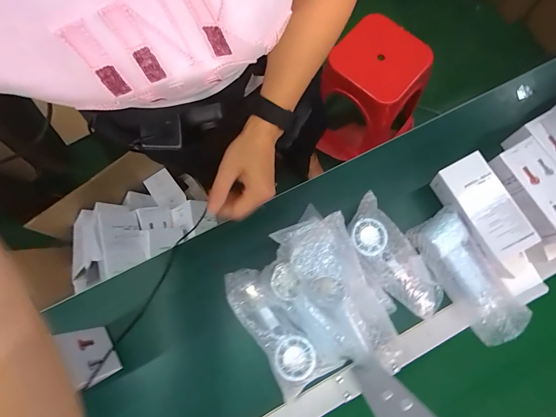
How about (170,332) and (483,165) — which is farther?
(170,332)

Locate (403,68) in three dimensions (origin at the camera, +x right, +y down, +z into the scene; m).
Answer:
(0.393, -0.438, 0.953)

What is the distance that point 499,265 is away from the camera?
0.435m

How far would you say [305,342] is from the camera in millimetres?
439

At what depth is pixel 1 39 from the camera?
185mm

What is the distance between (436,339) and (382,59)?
2.753 ft

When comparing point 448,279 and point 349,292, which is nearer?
point 349,292

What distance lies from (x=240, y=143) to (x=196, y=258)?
0.947 ft

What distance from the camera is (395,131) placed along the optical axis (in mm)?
1281

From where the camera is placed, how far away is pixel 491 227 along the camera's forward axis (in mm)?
452

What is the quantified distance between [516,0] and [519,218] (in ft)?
4.775

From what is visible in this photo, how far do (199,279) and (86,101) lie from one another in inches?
16.54

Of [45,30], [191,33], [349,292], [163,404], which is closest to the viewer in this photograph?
[45,30]

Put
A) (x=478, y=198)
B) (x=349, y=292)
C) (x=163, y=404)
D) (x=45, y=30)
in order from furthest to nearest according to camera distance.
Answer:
(x=163, y=404) → (x=478, y=198) → (x=349, y=292) → (x=45, y=30)

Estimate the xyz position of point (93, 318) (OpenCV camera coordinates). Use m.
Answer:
(-0.264, 0.160, 0.497)

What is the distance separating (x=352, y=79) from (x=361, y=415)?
0.899 m

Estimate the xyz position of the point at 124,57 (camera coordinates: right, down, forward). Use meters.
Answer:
(-0.096, -0.096, 0.215)

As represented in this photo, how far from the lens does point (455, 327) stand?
0.463 meters

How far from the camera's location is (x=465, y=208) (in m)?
0.458

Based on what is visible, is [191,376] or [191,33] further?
[191,376]

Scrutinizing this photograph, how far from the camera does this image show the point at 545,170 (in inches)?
18.36

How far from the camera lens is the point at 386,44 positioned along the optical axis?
3.183 feet

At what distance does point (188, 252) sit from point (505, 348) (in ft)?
3.838
